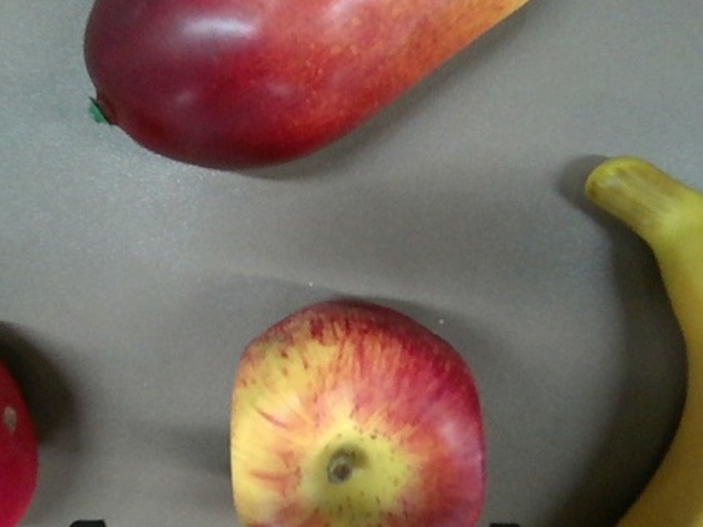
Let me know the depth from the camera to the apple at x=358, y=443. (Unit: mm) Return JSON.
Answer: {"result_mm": 150}
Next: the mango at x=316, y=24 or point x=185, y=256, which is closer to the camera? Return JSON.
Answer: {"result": "mango at x=316, y=24"}
